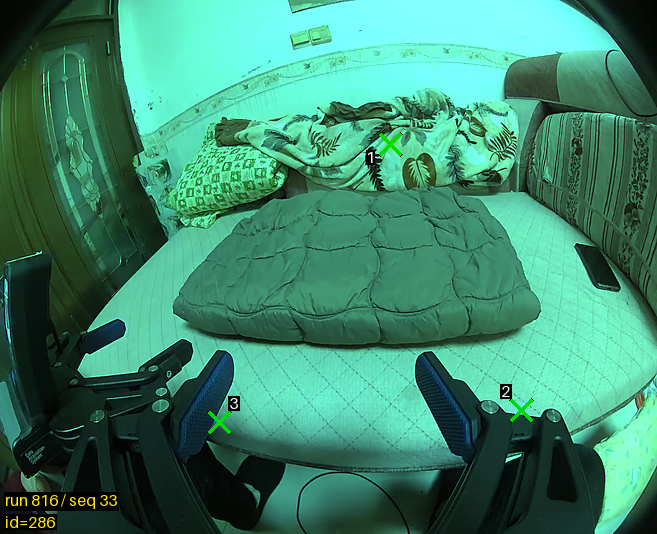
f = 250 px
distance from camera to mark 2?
19.1 centimeters.

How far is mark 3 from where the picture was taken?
28.1 centimeters.

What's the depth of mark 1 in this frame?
70.3 centimeters.

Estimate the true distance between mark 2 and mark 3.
37.6 centimeters.

